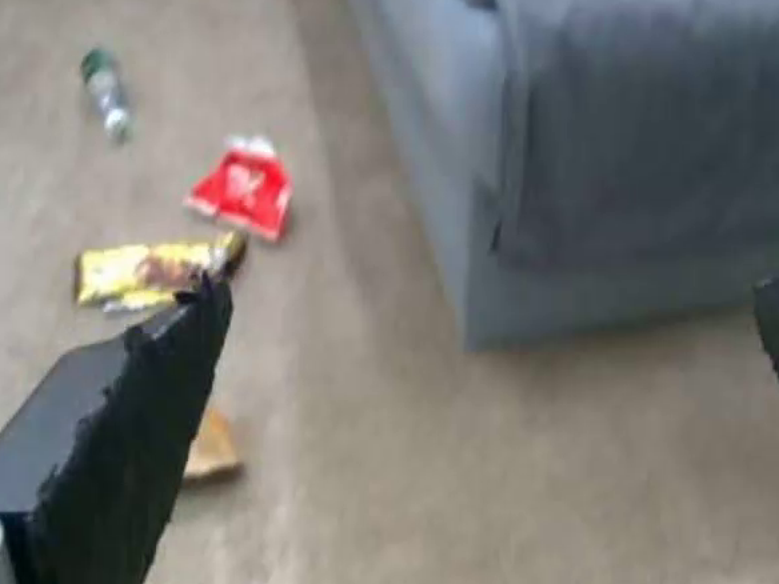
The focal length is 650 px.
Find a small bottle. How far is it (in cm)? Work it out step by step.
Position in the image: (99, 70)
Opposite edges: (93, 50), (122, 138)
Size in pixels = sqrt((122 - 93)^2 + (138 - 50)^2) = 93 px
True size ≈ 14.4 cm
Distance = focal length * true size / size in pixels = 650 * 14.4 / 93 = 100.6 cm
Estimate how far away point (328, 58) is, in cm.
128.2
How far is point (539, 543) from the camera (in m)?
0.61
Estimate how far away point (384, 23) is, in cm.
89.6
